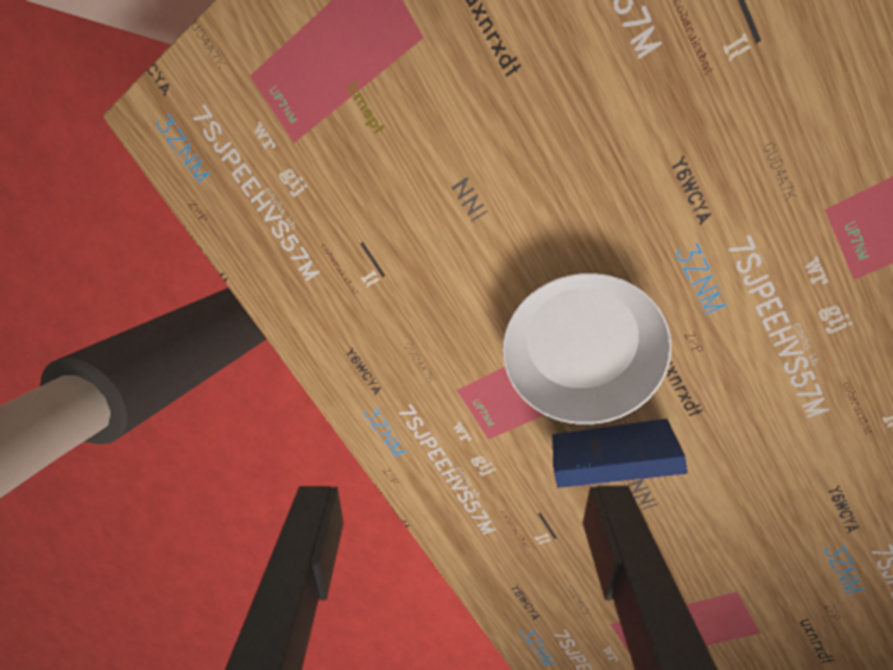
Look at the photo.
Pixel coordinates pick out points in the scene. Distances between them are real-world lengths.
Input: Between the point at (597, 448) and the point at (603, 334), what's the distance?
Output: Approximately 8.3 centimeters.
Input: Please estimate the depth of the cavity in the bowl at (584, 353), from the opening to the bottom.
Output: Approximately 2.5 centimeters.
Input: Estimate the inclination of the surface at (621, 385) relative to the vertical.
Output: Approximately 41 degrees.
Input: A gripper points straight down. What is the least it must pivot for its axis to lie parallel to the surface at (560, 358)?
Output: Approximately 90 degrees.
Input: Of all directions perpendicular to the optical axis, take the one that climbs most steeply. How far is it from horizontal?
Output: Approximately 23 degrees.
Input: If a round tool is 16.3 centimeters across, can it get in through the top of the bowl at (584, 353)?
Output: No.
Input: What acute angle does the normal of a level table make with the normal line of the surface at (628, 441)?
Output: Approximately 90 degrees.
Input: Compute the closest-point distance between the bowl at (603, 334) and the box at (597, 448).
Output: Approximately 2.3 centimeters.
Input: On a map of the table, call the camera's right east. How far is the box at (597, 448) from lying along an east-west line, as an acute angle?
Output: Approximately 16 degrees.
